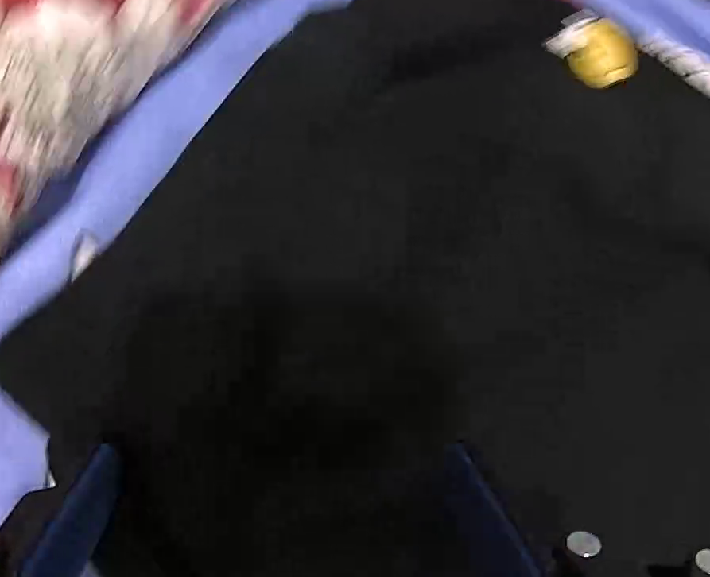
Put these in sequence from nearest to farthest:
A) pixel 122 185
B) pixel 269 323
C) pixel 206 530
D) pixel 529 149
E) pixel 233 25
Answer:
1. pixel 206 530
2. pixel 269 323
3. pixel 122 185
4. pixel 529 149
5. pixel 233 25

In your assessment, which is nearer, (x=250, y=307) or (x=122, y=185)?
(x=250, y=307)

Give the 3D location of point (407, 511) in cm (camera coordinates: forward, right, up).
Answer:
(12.7, 1.6, -6.2)

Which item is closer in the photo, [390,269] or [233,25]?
[390,269]

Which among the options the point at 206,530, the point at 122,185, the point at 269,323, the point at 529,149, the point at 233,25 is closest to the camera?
the point at 206,530

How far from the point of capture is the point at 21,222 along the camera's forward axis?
14.8cm

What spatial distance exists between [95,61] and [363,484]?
175 millimetres

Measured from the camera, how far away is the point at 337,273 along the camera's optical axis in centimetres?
16.0

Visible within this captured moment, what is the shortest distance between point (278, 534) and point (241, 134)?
0.482 feet

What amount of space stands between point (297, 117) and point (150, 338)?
0.109m

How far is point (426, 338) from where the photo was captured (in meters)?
0.155

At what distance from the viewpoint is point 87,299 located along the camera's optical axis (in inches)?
5.68

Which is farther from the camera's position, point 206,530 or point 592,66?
point 592,66

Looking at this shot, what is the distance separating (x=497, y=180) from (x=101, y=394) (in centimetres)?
16.9

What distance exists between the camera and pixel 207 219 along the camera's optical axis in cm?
16.4

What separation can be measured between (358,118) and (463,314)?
94 millimetres

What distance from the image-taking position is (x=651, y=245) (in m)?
0.199

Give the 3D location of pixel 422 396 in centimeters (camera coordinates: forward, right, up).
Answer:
(14.6, 2.1, -3.2)

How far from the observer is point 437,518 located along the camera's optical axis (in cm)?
12.7

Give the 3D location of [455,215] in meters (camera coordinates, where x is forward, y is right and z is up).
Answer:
(0.181, 0.039, 0.027)

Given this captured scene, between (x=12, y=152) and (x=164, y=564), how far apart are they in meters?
0.140

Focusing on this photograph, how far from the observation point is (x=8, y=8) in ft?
0.370

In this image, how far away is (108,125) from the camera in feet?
0.629
